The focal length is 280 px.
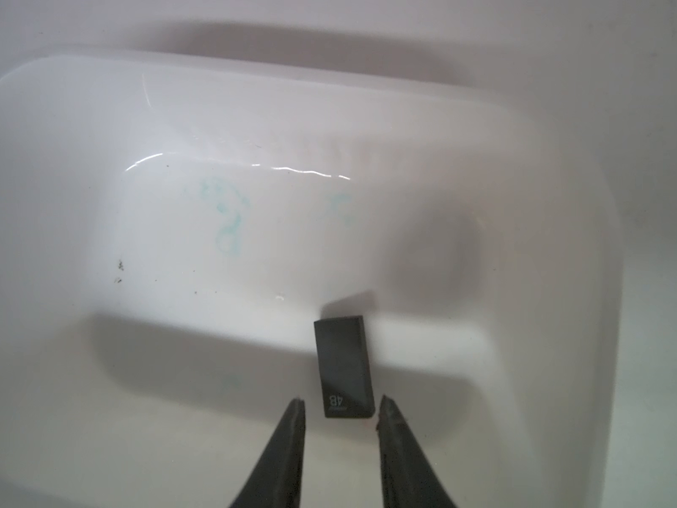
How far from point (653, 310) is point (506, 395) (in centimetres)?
8.6

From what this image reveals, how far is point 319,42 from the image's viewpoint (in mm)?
169

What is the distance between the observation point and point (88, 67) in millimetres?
106

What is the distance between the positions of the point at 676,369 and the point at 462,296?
11.3 centimetres

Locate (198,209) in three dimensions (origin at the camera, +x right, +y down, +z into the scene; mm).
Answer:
(-80, -24, 163)

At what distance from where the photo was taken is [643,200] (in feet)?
0.495

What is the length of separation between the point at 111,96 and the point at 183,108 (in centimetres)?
3.0

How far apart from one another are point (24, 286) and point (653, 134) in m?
0.327

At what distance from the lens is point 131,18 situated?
0.179 m

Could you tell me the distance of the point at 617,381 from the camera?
147 millimetres

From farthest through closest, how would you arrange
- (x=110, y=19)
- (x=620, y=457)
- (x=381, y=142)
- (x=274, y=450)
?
(x=110, y=19)
(x=620, y=457)
(x=381, y=142)
(x=274, y=450)

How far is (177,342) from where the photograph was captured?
0.529 feet

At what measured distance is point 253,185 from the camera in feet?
0.526

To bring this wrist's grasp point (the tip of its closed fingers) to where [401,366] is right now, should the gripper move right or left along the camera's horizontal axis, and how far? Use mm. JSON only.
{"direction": "right", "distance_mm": 33}

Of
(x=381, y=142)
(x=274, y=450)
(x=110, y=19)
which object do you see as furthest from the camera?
(x=110, y=19)

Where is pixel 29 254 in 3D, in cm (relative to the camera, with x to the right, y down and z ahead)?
(-14.5, 0.0, 13.5)

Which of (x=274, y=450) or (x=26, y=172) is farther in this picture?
(x=26, y=172)

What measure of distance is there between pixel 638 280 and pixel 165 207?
261mm

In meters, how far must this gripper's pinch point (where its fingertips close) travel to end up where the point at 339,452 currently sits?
0.076

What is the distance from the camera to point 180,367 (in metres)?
0.161

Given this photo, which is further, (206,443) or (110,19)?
(110,19)

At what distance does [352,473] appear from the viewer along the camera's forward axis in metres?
0.153

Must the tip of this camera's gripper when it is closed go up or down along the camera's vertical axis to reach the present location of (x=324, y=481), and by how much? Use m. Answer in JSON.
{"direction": "down", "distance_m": 0.064}

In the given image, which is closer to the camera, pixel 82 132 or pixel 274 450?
pixel 274 450

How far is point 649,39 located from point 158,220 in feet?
0.961

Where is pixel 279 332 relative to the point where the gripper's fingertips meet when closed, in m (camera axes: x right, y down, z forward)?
(-0.033, -0.009, 0.062)

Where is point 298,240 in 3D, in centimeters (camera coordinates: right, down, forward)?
(-2.2, -0.7, 15.9)
